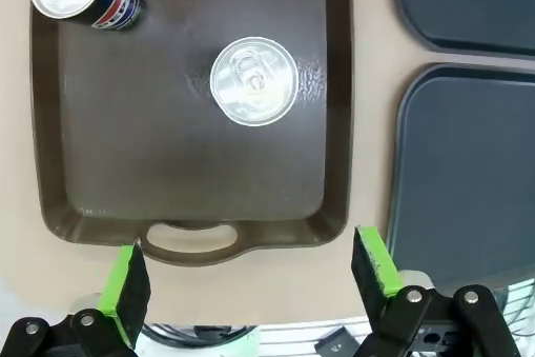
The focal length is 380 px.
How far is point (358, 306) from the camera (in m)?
0.38
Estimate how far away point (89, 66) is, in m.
0.33
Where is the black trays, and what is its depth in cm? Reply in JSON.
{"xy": [470, 178], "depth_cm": 35.1}
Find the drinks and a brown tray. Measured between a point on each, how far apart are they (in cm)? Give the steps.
Drinks: pixel (251, 79), depth ≈ 21.5 cm
Brown tray: pixel (198, 243), depth ≈ 35.2 cm
Difference across the image ≈ 13.8 cm
Depth difference = 35.2 − 21.5 = 13.7 cm
Total distance = √(difference across the image² + depth difference²) = √(13.8² + 13.7²) = 19.4 cm
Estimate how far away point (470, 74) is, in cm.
33.0
